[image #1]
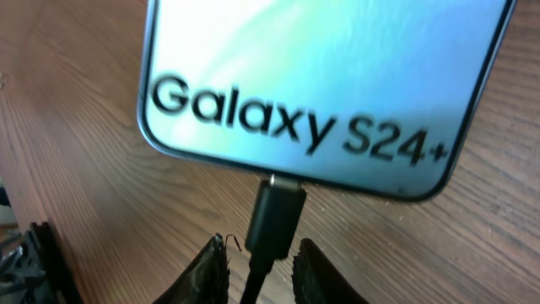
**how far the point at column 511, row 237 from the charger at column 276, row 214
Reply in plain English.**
Just about 17.3 cm.

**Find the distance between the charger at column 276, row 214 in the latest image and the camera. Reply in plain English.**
Depth: 7.0 cm.

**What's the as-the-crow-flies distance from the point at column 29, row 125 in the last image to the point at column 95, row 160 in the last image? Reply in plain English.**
The distance is about 23.8 cm.

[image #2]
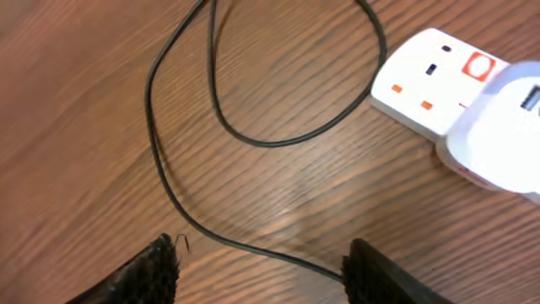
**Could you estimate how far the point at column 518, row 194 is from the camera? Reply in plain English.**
Approximately 18.5 cm.

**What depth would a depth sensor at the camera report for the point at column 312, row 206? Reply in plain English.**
Looks like 22.2 cm.

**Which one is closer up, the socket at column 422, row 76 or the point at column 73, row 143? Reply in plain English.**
The socket at column 422, row 76 is nearer.

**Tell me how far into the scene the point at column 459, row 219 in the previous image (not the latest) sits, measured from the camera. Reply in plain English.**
17.5 cm.

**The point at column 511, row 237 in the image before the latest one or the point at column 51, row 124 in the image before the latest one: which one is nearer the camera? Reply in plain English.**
The closer one is the point at column 511, row 237 in the image before the latest one.

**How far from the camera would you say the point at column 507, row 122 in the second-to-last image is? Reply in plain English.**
About 17.4 cm from the camera.

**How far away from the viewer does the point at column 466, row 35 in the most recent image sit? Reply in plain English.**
Approximately 20.5 cm.

